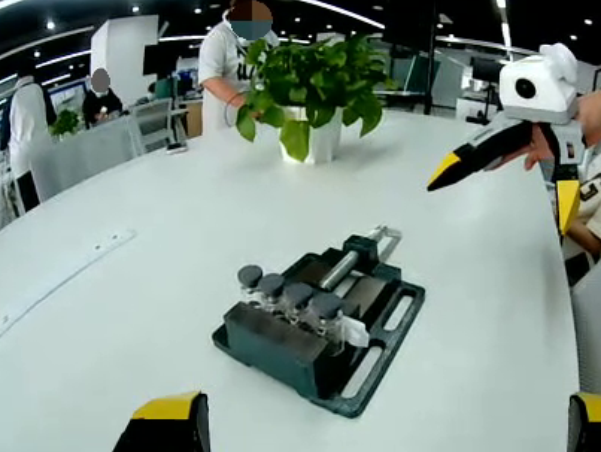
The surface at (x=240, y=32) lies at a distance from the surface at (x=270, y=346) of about 157 cm.
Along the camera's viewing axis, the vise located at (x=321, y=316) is 19 cm out.
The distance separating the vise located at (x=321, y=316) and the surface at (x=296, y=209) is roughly 31 cm.
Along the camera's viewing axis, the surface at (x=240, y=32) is 133 cm out.
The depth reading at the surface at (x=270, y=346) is 19 cm.
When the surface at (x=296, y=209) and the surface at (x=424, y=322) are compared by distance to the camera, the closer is the surface at (x=424, y=322).
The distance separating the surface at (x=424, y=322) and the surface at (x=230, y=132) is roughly 118 cm.
